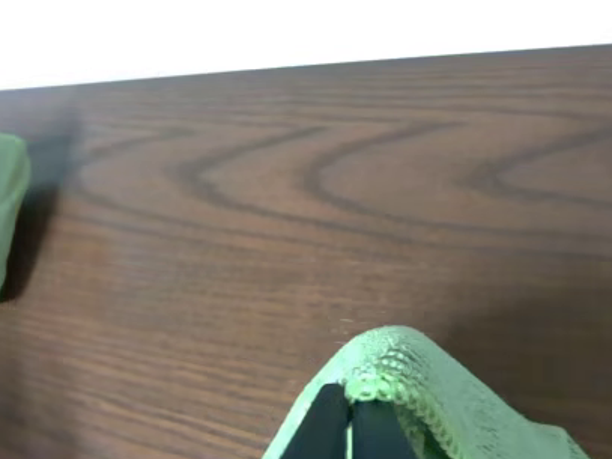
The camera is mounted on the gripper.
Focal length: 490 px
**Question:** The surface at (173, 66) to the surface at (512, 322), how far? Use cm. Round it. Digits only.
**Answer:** 35

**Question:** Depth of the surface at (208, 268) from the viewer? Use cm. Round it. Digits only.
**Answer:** 30

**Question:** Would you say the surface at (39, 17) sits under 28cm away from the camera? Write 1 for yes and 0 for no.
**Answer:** 0

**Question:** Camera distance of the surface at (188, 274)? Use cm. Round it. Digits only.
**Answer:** 30

